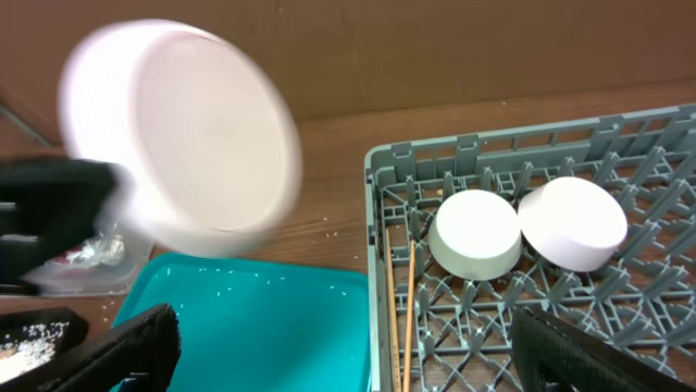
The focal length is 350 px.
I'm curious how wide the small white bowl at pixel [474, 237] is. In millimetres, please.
107 mm
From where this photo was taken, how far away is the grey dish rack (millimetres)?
423 mm
